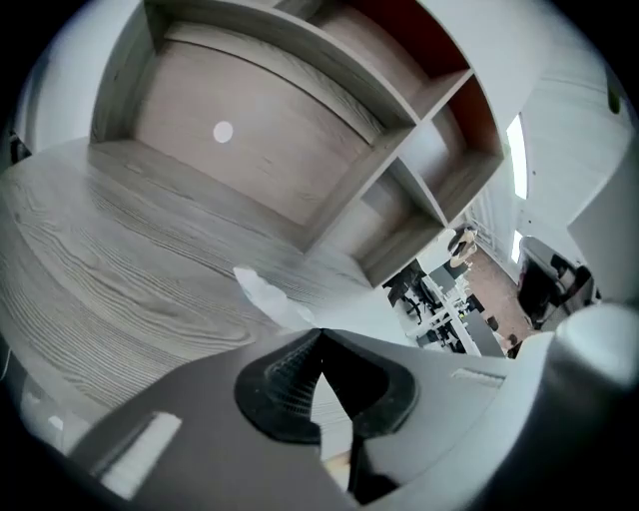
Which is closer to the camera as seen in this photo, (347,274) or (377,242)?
(347,274)

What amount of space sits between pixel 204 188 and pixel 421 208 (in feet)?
1.794

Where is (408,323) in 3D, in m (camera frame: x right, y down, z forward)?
(1.525, 1.167, 2.180)

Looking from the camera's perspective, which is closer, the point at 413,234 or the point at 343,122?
the point at 343,122

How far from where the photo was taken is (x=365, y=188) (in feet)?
0.787

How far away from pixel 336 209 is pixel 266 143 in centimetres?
21.6

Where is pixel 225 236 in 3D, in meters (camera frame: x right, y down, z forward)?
(-0.152, -0.031, 0.221)

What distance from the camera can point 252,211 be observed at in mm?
312

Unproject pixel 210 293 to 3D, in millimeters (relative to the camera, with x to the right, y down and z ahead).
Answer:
(-127, 46, 151)

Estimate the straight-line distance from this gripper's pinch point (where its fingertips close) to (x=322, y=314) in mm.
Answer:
141

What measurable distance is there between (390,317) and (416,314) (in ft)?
9.960

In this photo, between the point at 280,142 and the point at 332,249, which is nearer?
the point at 280,142

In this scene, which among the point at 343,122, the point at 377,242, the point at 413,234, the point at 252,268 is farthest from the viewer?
the point at 377,242

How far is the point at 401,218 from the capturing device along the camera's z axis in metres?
0.428

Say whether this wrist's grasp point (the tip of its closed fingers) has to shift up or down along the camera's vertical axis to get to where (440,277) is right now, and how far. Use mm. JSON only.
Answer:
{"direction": "down", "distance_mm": 273}

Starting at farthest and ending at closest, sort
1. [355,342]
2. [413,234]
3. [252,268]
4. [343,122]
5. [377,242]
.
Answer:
1. [377,242]
2. [413,234]
3. [343,122]
4. [252,268]
5. [355,342]

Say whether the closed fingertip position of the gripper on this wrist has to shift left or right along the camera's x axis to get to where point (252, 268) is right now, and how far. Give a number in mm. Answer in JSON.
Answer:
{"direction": "left", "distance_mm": 108}

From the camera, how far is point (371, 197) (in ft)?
1.247

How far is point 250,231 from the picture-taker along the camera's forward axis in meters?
0.267

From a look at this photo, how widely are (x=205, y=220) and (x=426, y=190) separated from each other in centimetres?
41.4

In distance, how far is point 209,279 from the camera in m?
0.161

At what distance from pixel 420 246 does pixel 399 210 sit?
12.8cm

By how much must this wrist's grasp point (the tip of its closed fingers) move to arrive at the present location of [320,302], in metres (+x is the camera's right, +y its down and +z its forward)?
(-0.003, 0.033, 0.151)

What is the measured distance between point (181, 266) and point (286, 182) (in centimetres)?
28.4

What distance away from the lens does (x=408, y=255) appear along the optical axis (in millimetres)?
376

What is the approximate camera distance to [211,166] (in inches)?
11.06

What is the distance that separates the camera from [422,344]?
71.39 inches
